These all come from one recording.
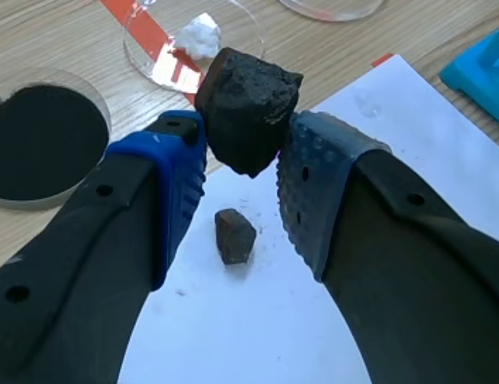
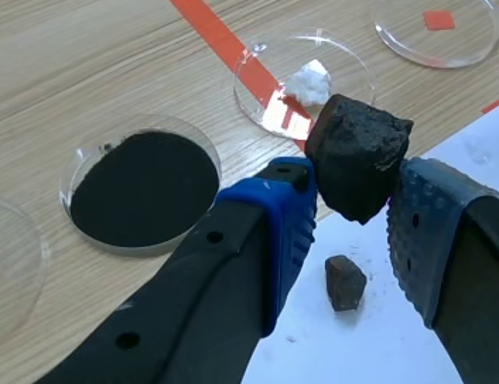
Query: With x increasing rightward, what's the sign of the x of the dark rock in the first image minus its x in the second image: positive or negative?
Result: Negative.
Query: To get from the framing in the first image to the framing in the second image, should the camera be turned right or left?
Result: Left.
